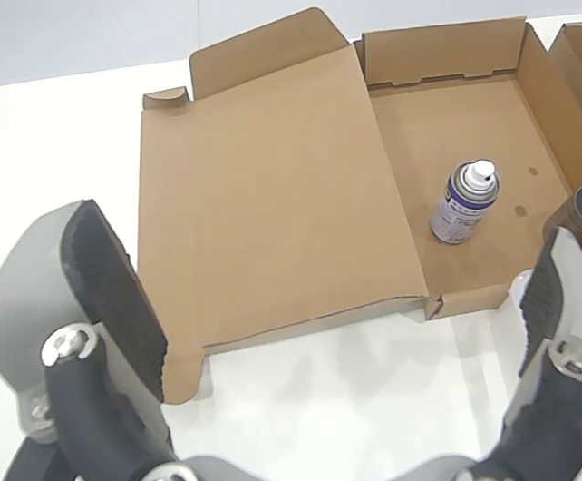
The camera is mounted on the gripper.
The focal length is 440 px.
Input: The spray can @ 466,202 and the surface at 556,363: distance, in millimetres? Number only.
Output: 309
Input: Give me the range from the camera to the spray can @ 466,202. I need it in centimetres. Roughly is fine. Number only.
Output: 37
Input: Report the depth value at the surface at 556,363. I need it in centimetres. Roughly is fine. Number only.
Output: 8
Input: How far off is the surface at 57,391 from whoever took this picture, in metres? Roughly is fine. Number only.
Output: 0.08
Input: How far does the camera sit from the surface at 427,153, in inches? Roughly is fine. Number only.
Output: 19
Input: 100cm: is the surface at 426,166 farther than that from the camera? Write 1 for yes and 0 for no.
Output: 0
